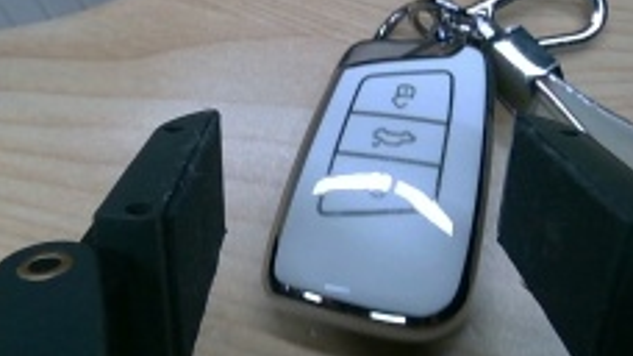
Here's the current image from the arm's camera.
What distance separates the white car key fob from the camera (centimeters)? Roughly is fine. From the viewpoint of this photo, the white car key fob is 11 centimetres away.
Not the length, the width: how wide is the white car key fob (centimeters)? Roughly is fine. The width of the white car key fob is 4 centimetres.
